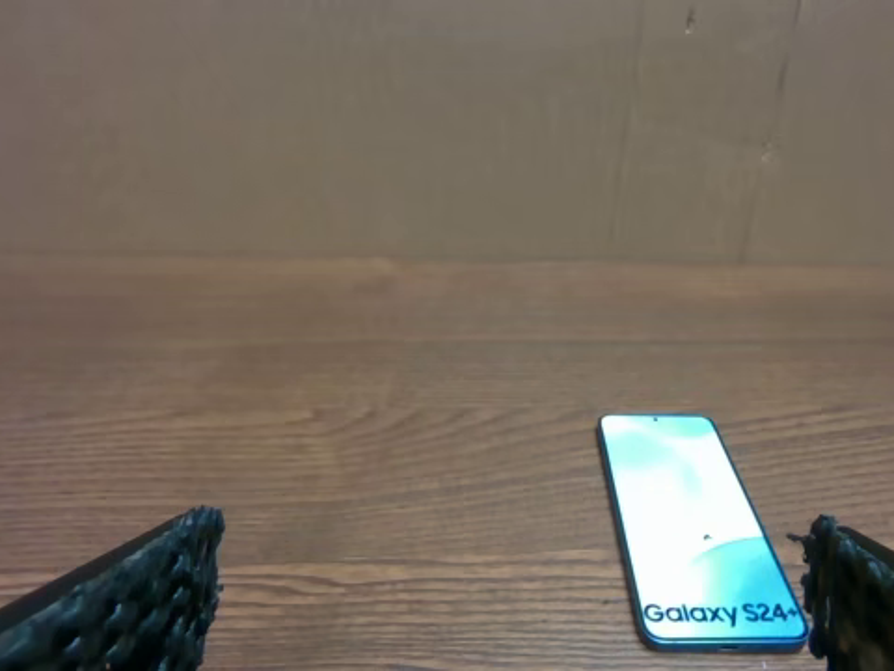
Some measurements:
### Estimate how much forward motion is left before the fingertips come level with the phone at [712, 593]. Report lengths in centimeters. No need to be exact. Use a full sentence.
Projected onto the approach axis, the distance from the fingertips to the phone at [712, 593] comes to 13 centimeters.

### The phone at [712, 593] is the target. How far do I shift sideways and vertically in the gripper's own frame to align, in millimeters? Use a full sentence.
To line the gripper up with the phone at [712, 593] in its own frame, it should move 88 millimeters right and 159 millimeters down.

